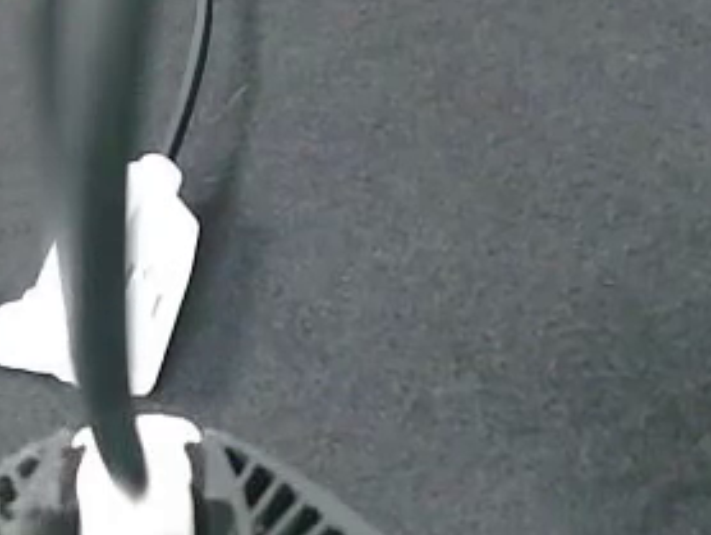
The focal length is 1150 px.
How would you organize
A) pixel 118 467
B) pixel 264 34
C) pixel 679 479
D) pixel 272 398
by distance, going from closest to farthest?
pixel 118 467 → pixel 679 479 → pixel 272 398 → pixel 264 34

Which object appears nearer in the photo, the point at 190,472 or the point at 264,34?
the point at 190,472

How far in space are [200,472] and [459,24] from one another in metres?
0.181

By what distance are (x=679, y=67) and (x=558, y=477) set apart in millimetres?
95

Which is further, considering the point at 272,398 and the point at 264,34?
the point at 264,34

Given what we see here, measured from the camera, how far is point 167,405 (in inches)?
9.67

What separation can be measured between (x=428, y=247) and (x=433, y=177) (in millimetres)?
18

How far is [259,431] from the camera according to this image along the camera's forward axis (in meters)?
0.236

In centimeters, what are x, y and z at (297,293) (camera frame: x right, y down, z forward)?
(-1.3, 0.6, 25.2)

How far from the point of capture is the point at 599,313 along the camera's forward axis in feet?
0.745

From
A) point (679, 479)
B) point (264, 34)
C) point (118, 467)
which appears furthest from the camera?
point (264, 34)

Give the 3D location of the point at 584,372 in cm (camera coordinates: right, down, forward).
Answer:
(4.3, 2.0, 22.1)

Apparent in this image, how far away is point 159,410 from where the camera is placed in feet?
0.805

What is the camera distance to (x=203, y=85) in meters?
0.297

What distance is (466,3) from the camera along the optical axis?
0.283m

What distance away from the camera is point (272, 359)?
0.802ft

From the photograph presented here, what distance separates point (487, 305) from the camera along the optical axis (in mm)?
236

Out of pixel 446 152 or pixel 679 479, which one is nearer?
pixel 679 479

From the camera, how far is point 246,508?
0.380ft

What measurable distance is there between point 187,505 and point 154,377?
12.9cm

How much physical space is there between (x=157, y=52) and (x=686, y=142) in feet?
0.462

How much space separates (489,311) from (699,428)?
0.047m

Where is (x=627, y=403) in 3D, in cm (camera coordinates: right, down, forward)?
(4.9, 2.5, 21.5)
